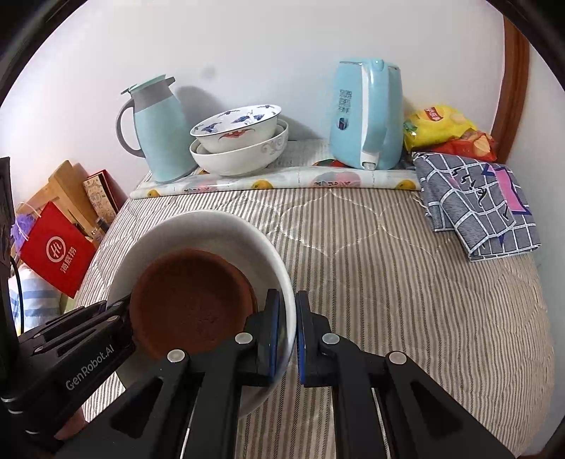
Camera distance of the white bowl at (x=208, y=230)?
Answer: 12.8 cm
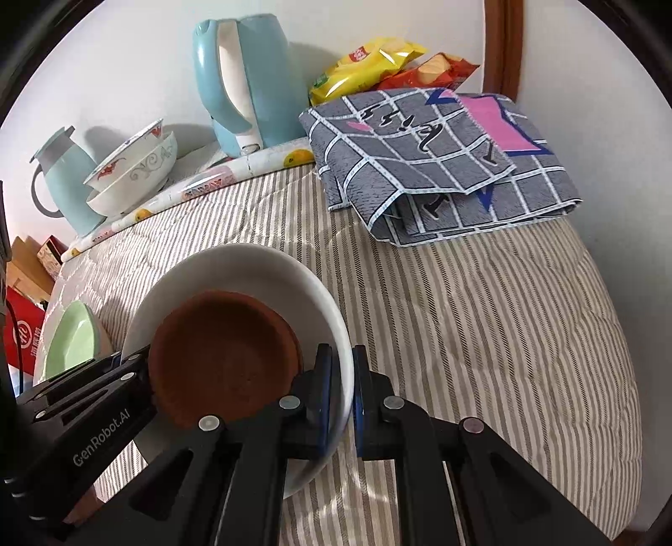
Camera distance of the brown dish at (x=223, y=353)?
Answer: 12.1 cm
